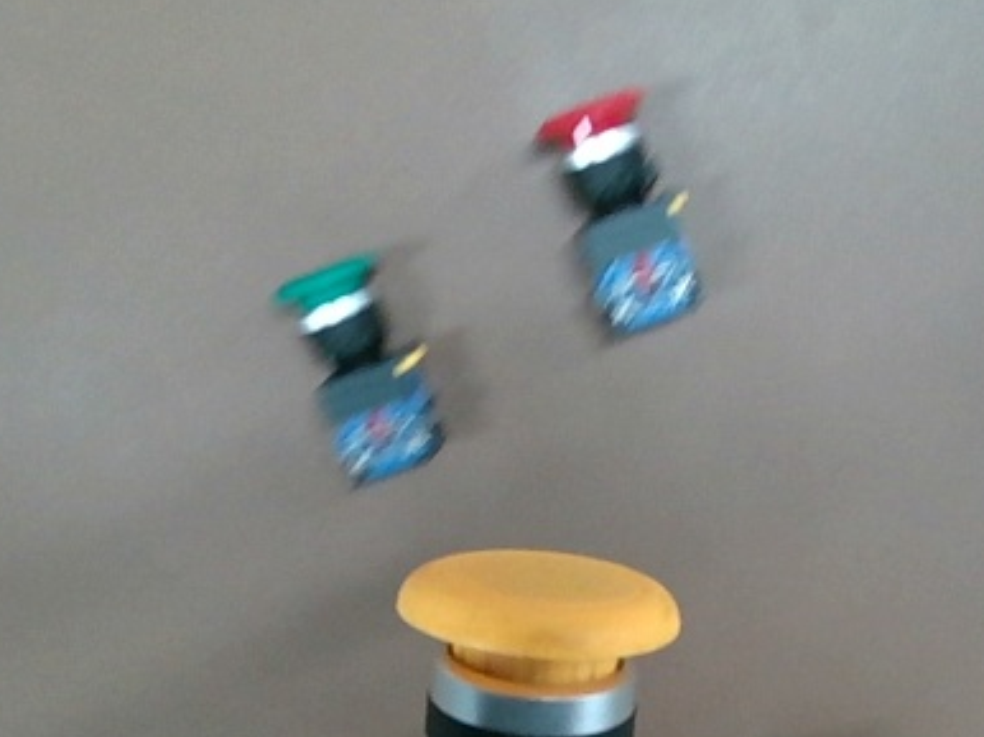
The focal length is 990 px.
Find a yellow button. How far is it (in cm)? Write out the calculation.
Pixel: (536, 618)
Edge pixels: (401, 594), (673, 639)
Size in the image = √((673 - 401)² + (639 - 594)²) = 276 px
Real size ≈ 4.0 cm
Depth = focal length · real size / size in the image = 990 · 4.0 / 276 = 14.3 cm
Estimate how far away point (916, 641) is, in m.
0.41
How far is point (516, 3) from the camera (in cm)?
34.7
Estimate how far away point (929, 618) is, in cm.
40.3
